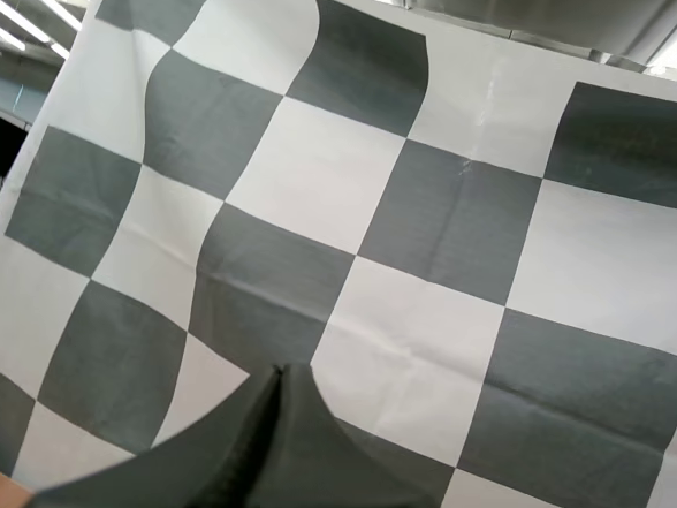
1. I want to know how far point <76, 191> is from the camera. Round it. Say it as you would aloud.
Twenty-two inches
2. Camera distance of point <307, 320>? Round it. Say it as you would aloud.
Eighteen inches
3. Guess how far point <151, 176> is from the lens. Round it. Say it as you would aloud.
Twenty-one inches
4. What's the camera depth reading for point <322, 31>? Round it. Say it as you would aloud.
Twenty-one inches
